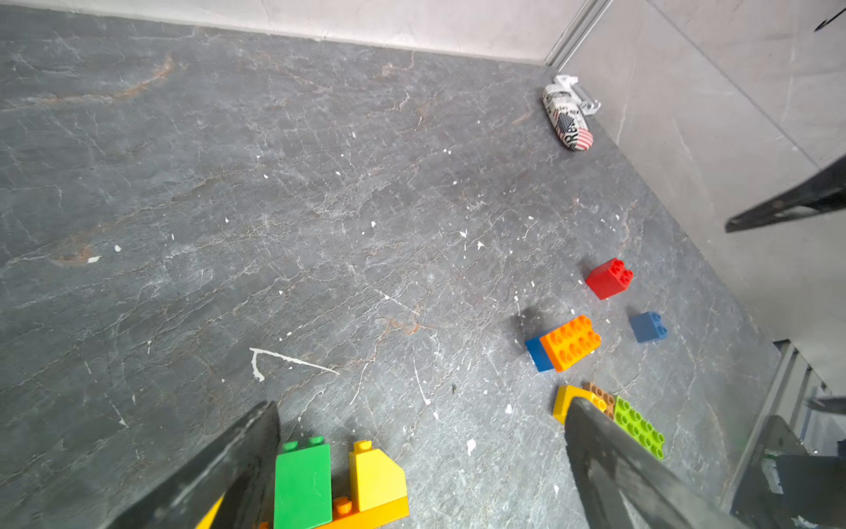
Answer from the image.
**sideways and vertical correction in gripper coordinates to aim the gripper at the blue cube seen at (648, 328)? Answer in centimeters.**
29.1 centimeters to the right, 16.3 centimeters down

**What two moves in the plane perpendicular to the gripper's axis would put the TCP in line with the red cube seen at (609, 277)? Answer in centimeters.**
24.0 centimeters to the right, 10.8 centimeters down

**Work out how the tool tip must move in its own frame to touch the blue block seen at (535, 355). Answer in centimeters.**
12.0 centimeters to the right, 14.2 centimeters down, 16.8 centimeters forward

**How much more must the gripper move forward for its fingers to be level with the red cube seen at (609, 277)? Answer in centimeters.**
approximately 26.0 centimeters

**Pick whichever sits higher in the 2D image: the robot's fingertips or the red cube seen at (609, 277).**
the red cube seen at (609, 277)

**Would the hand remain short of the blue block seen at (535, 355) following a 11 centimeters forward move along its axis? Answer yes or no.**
yes

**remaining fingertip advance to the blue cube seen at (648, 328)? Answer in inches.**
approximately 9.2 inches

